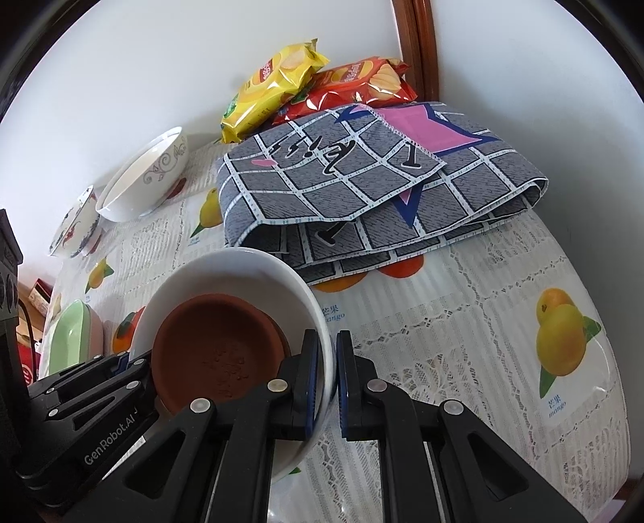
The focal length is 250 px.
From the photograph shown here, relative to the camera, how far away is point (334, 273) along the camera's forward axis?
0.169 meters

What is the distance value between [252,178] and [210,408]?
0.163m

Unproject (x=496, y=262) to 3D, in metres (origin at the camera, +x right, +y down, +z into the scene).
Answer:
(0.125, -0.009, 0.152)

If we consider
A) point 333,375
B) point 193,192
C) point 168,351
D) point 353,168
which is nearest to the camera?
point 333,375

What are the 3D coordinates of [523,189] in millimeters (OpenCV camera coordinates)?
(137, -59, 125)

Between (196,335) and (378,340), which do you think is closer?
(196,335)

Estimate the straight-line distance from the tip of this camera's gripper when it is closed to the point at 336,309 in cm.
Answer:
3.8

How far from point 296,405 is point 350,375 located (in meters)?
0.022

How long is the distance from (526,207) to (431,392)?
0.509 ft

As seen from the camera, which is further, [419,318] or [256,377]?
[419,318]

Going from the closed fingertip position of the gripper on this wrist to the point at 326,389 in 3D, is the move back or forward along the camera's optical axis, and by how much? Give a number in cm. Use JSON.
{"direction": "back", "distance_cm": 4.6}

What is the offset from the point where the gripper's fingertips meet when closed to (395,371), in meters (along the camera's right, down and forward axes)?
(0.039, 0.021, 0.006)

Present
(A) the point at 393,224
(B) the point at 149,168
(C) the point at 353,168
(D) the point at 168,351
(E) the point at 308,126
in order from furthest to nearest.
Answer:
1. (B) the point at 149,168
2. (E) the point at 308,126
3. (C) the point at 353,168
4. (A) the point at 393,224
5. (D) the point at 168,351

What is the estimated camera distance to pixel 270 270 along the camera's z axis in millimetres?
118

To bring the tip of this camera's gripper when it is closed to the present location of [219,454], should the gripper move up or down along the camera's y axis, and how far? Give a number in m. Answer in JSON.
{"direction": "down", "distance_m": 0.021}

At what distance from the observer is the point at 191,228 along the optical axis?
25.1 cm

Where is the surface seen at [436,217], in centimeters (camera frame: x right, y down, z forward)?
(7.7, -4.0, 16.0)

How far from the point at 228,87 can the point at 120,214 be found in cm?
28.6

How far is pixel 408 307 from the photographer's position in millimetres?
154

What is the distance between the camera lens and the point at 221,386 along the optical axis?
114 mm

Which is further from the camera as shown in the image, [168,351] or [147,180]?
[147,180]

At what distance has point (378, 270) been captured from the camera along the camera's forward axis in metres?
0.171

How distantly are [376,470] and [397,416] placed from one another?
0.082 metres

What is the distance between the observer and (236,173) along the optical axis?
183 mm

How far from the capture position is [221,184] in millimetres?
189

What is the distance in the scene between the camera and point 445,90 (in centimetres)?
33.6

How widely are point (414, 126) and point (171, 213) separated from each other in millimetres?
306
